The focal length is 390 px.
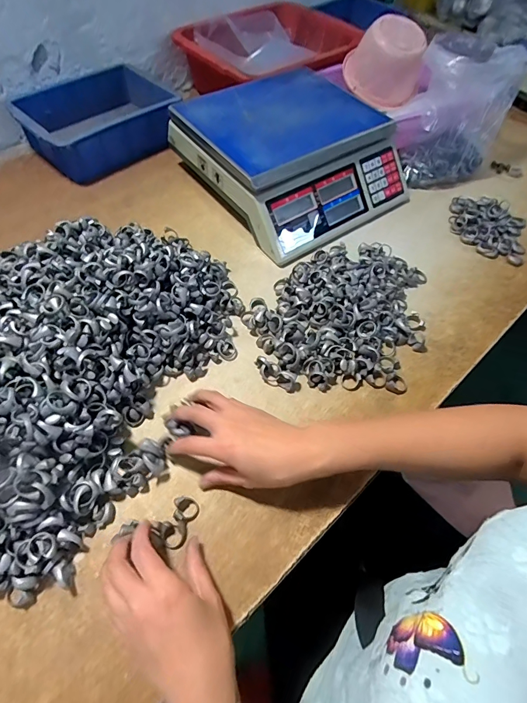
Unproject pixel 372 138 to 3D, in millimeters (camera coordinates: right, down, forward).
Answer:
(168, -328, 601)

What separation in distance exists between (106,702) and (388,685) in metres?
0.229

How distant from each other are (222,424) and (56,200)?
480mm

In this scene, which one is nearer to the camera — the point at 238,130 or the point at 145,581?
the point at 145,581

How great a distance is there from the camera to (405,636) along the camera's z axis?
0.222 m

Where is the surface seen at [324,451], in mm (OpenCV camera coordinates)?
(55, 89, 349)

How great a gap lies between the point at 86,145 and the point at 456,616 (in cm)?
73.0

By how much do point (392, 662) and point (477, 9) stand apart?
55.58 inches

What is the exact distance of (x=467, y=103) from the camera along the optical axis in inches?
26.12

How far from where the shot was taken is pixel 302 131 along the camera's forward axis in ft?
1.838

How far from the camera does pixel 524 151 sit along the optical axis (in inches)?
31.02

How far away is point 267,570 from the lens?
1.162 ft

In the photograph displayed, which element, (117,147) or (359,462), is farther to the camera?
(117,147)

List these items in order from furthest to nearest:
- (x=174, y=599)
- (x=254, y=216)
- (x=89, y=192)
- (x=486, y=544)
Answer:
(x=89, y=192) > (x=254, y=216) > (x=174, y=599) > (x=486, y=544)

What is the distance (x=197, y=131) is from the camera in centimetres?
56.3

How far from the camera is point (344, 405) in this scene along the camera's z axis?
452 millimetres

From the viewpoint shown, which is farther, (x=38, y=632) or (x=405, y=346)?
(x=405, y=346)

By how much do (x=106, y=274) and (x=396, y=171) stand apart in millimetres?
491

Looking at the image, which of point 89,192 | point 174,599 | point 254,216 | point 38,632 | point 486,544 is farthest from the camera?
point 89,192

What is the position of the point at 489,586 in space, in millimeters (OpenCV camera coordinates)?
(128, 134, 222)

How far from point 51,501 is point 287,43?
2.727ft

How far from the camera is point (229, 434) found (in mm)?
360

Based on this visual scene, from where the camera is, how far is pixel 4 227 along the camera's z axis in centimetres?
58.0
